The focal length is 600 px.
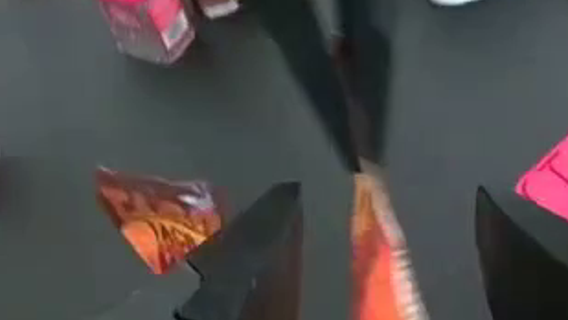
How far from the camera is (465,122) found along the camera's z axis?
44.1 cm

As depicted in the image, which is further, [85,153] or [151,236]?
[85,153]

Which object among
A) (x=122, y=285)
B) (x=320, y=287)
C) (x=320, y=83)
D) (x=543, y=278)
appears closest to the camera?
(x=543, y=278)

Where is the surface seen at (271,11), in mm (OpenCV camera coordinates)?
(-3, -34, 135)

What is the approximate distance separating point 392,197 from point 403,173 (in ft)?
0.069

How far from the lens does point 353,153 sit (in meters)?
0.152

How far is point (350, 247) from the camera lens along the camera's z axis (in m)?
0.410

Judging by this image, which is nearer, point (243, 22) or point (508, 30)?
point (508, 30)

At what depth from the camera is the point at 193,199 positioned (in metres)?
0.317

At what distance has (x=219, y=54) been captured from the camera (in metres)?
0.526

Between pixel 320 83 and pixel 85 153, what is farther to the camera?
pixel 85 153

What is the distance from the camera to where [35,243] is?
0.461 metres

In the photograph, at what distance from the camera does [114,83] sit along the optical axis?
53.1cm

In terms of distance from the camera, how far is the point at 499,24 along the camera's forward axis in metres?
0.483

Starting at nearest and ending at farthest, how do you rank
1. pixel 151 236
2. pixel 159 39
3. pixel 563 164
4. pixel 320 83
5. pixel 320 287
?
1. pixel 320 83
2. pixel 563 164
3. pixel 151 236
4. pixel 320 287
5. pixel 159 39

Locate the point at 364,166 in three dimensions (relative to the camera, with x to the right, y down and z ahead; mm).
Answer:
(21, 1, 153)

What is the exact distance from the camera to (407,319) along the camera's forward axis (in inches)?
5.96

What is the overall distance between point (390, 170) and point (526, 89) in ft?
0.417

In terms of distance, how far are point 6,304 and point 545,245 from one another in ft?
1.432

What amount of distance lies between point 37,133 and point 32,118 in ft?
0.062

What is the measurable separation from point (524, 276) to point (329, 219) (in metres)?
0.342

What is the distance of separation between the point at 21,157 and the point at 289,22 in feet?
1.412

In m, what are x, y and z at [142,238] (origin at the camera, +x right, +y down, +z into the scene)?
(-0.083, 0.046, 0.369)
